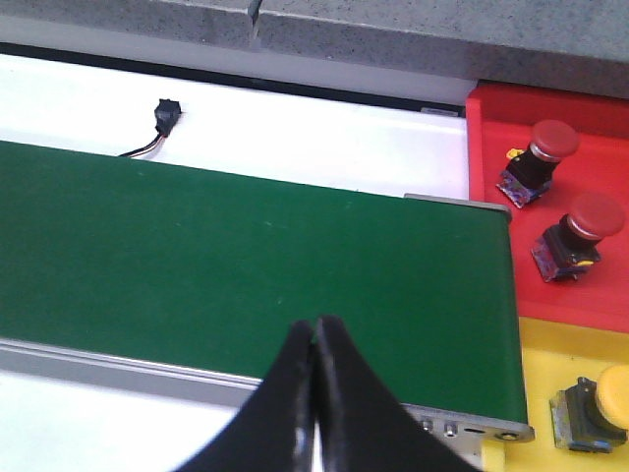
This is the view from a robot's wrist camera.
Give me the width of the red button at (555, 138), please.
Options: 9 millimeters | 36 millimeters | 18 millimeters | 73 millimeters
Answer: 36 millimeters
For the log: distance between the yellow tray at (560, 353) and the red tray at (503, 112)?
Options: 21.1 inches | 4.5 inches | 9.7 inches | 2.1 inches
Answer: 9.7 inches
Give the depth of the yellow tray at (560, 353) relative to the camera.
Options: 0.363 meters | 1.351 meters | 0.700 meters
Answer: 0.363 meters
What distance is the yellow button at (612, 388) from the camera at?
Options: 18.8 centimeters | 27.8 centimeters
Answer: 27.8 centimeters
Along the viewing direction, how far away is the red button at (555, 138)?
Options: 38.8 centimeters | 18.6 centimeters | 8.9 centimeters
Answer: 38.8 centimeters
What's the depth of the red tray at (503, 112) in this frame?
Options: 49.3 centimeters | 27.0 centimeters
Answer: 49.3 centimeters
